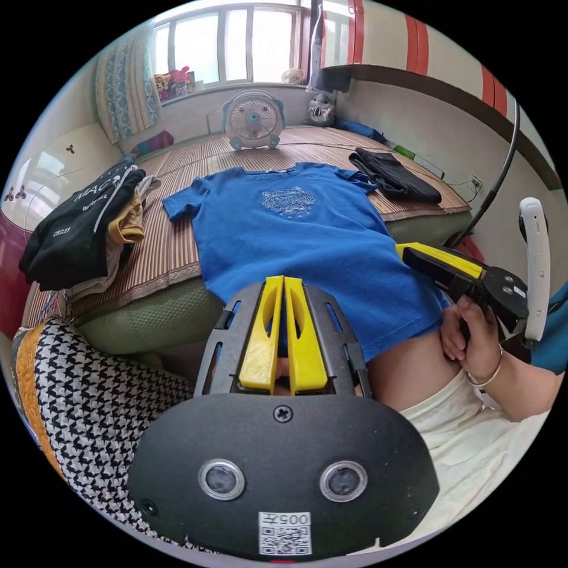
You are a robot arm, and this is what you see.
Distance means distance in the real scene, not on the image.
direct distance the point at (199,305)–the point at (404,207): 0.684 m
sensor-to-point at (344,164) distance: 0.610 m
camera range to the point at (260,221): 0.377 m
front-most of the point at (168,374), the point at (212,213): The point at (212,213)
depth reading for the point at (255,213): 0.395 m
